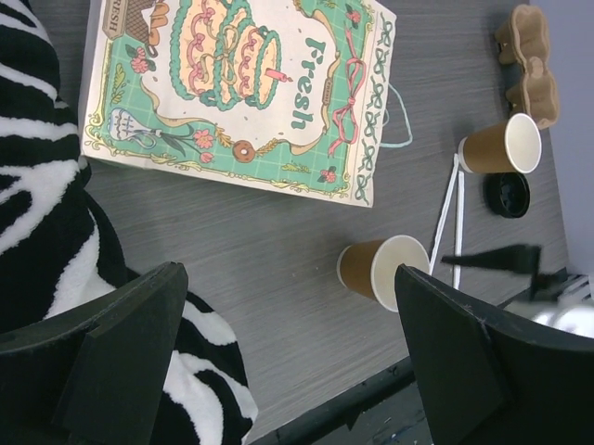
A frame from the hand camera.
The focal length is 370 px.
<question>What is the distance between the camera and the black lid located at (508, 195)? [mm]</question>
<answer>Approximately 646 mm.</answer>
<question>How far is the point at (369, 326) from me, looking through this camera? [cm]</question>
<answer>Depth: 50.8 cm.</answer>
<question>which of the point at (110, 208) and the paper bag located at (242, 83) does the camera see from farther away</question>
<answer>The point at (110, 208), it's more distant.</answer>
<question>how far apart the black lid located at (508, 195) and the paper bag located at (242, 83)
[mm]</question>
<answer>Somewhere around 548 mm.</answer>
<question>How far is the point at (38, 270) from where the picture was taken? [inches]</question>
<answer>About 8.2 in.</answer>
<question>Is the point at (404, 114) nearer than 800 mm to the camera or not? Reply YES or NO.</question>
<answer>YES</answer>
